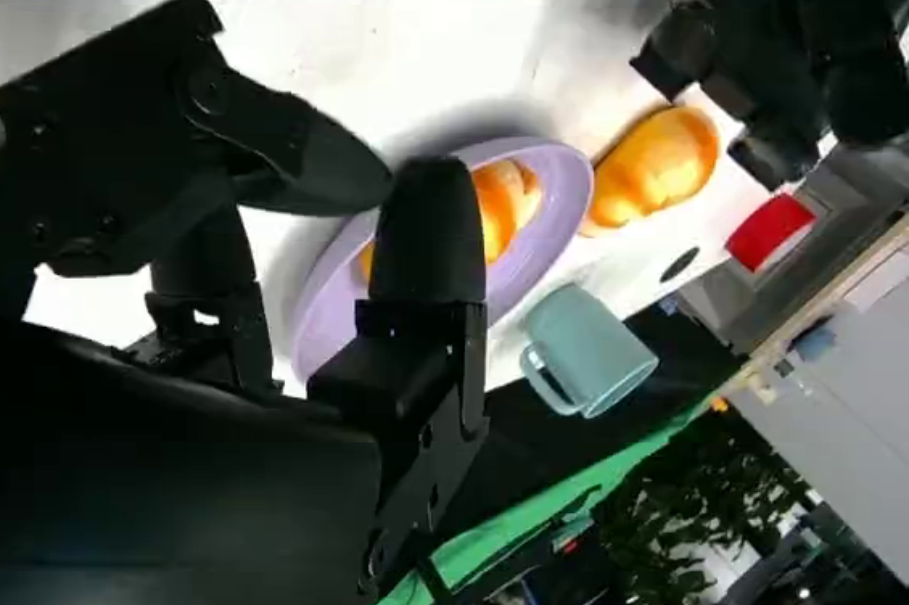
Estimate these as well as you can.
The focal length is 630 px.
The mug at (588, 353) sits 51.0 centimetres from the camera.
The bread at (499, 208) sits 28.2 centimetres from the camera.
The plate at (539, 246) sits 40.2 centimetres from the camera.
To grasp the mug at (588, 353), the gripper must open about 11.1 centimetres.
